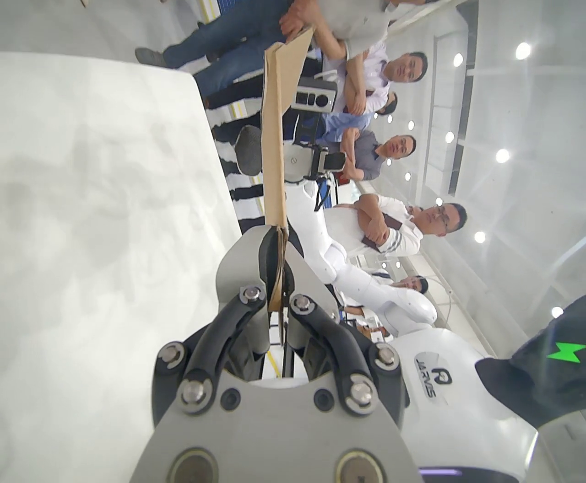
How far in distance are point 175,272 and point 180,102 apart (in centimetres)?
37.9

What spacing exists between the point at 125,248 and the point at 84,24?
1.324 metres

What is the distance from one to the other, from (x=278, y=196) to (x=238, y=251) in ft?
0.137

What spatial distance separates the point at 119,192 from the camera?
301 millimetres

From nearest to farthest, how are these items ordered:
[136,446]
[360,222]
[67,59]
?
[67,59], [136,446], [360,222]

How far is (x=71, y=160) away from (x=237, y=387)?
12.59 inches

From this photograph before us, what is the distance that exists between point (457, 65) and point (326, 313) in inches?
196.13

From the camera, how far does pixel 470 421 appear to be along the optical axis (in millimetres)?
331

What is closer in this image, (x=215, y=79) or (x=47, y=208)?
(x=47, y=208)

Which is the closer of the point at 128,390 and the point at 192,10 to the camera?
the point at 128,390

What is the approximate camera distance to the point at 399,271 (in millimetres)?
4823

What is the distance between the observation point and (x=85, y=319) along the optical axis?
0.772 feet

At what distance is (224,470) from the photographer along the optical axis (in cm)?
4.5

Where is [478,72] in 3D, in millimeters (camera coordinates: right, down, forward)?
(2795, -2438, 2786)

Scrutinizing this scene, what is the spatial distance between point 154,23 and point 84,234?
194.7 cm

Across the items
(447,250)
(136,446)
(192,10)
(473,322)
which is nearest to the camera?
(136,446)

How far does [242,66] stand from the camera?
3.978 ft

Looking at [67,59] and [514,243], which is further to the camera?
[514,243]

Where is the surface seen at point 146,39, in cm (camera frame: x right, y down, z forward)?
(-84.1, -129.8, 126.8)

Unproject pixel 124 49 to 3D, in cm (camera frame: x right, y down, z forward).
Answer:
(-84.4, -106.1, 108.8)

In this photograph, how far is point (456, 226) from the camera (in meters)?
1.137

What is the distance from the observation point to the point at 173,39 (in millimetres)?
1577

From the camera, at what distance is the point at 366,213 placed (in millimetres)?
1204
